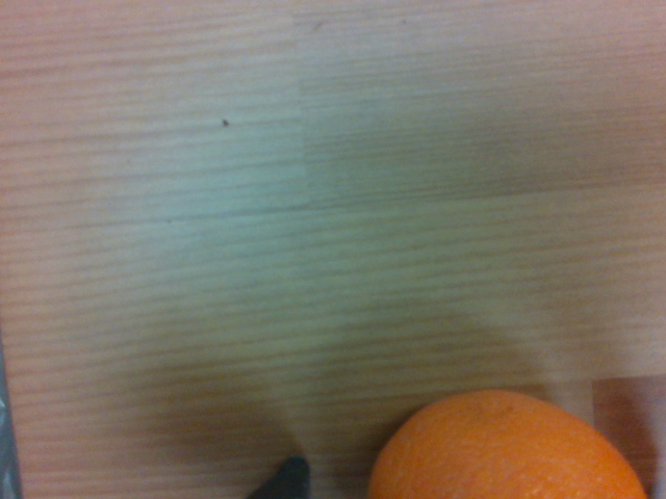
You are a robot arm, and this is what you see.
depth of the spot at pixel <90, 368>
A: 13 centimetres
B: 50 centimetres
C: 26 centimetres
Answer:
A: 13 centimetres
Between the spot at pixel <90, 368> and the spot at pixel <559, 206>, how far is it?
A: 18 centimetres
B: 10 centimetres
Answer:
B: 10 centimetres
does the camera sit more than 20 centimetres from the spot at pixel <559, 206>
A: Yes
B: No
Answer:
B: No
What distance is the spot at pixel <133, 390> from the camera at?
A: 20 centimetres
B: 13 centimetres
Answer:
B: 13 centimetres
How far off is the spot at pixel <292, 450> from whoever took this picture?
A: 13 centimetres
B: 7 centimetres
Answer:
A: 13 centimetres
